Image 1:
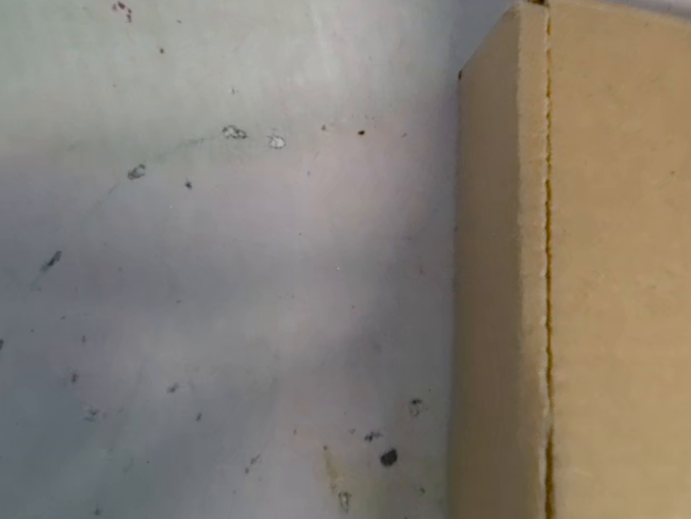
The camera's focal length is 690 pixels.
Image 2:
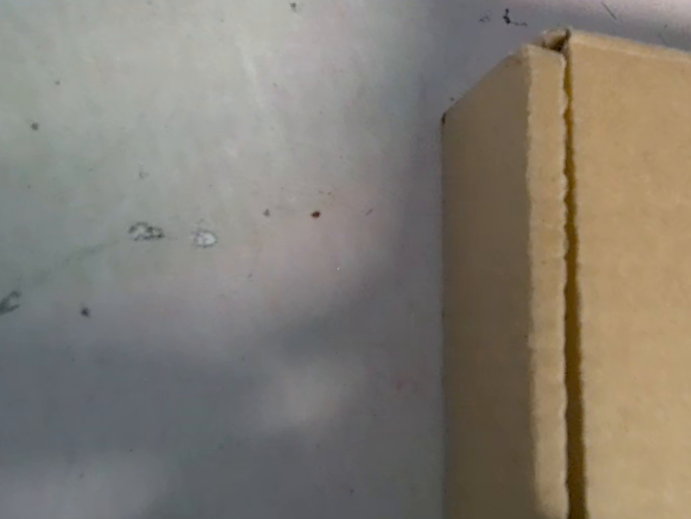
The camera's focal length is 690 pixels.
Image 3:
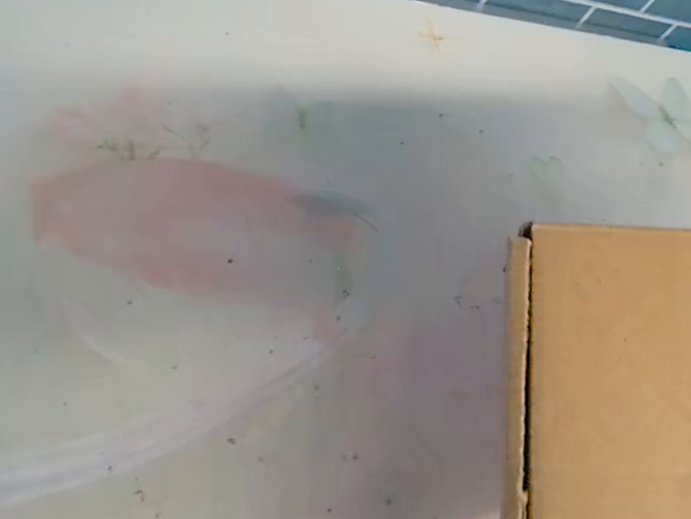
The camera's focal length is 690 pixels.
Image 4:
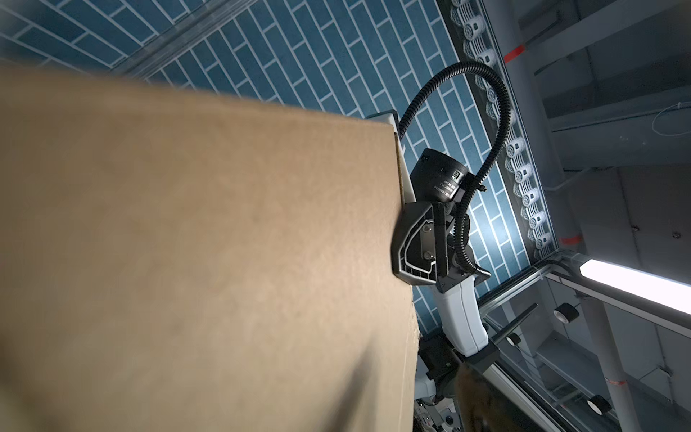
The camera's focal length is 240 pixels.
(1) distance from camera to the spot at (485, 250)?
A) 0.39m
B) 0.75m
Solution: B) 0.75m
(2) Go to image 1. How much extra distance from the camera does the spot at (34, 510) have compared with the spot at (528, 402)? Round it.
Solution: 0.03m
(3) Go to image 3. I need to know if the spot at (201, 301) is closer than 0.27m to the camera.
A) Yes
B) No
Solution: B) No
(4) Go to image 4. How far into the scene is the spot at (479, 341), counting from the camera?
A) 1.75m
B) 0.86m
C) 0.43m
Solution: C) 0.43m
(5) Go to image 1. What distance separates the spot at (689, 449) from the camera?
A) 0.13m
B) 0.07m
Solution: A) 0.13m
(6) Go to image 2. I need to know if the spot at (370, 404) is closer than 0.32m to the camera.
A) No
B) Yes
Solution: B) Yes
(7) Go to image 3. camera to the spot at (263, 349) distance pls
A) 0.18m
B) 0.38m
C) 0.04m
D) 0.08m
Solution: B) 0.38m
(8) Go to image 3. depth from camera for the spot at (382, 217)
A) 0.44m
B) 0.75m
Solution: A) 0.44m
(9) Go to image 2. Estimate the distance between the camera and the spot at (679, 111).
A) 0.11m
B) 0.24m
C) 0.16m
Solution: A) 0.11m
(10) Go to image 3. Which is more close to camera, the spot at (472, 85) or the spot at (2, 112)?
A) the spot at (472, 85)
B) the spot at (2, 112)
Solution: B) the spot at (2, 112)
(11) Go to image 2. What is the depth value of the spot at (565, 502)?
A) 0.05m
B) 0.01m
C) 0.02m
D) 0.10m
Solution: D) 0.10m
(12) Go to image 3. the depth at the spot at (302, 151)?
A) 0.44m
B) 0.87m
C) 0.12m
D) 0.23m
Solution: A) 0.44m
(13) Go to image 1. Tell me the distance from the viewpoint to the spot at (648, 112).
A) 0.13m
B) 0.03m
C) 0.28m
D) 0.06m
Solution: A) 0.13m
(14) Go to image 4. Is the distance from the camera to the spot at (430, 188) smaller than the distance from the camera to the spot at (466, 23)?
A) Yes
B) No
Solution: A) Yes
